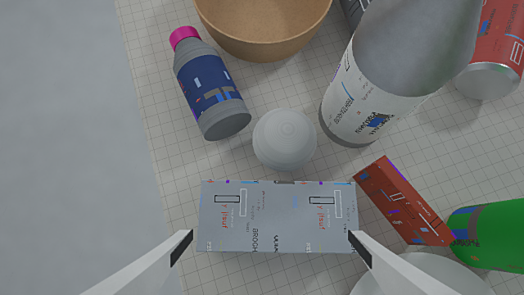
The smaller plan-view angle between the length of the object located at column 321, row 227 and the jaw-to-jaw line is 1°.
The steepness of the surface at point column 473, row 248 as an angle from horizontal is 90°.
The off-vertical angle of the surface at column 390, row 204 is 0°.
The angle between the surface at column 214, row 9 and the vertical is 90°.
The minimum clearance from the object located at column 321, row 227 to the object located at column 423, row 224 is 2 cm.
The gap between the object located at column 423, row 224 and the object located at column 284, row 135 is 4 cm.
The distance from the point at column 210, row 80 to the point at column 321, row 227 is 15 cm.
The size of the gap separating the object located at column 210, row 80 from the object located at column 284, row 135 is 1 cm.
